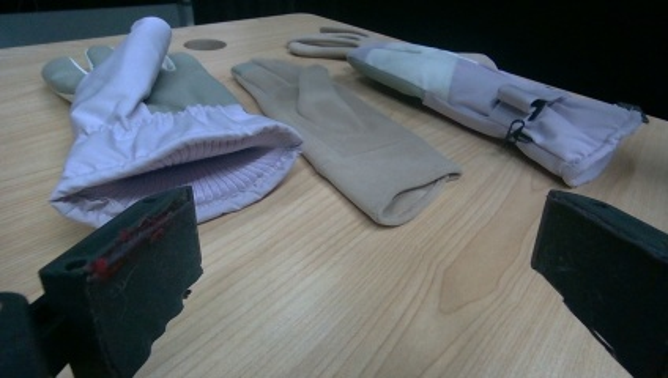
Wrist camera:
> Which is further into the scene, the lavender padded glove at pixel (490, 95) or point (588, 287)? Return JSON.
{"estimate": "lavender padded glove at pixel (490, 95)"}
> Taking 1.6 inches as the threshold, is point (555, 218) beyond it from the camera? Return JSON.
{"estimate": true}
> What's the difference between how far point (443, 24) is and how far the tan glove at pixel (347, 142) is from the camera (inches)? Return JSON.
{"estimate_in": 11}
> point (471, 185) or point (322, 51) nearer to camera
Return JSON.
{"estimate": "point (471, 185)"}
